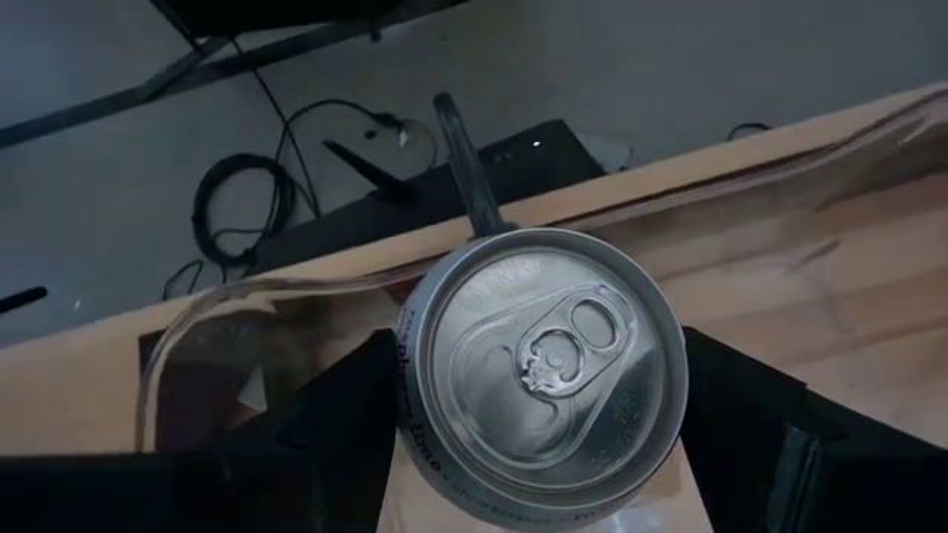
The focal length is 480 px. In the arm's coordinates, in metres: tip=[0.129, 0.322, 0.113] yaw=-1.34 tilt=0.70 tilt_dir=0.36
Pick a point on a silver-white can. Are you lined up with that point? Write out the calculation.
Silver-white can: at (544, 367)
Where the gripper would land, going straight down: (521, 354)
Error right in the picture ≈ 0.005 m
Error up in the picture ≈ -0.005 m
Picture right, in the arm's axes = (cos(yaw), sin(yaw)) = (cos(-1.34), sin(-1.34)) = (0.229, -0.973)
Picture up, in the arm's axes = (-sin(yaw), cos(yaw)) = (0.973, 0.229)
Move = error right * picture right + error up * picture up = 0.005 * (0.229, -0.973) + (-0.005) * (0.973, 0.229) = (-0.004, -0.006) m
Target = tip + move = (0.129, 0.322) + (-0.004, -0.006) = (0.125, 0.316) m
Length of the move = sqrt((-0.004)^2 + (-0.006)^2) = 0.007 m
Lined up (within 0.02 m)? 0.007 < 0.02, so yes
